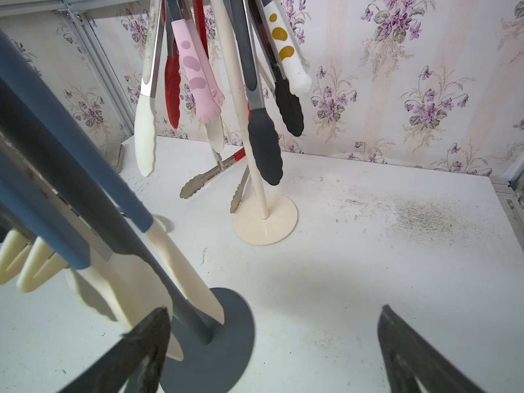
From the current fingertip position, the dark grey rack at (232, 346) is reached by moving five centimetres left, twenty-three centimetres down and twelve centimetres forward.
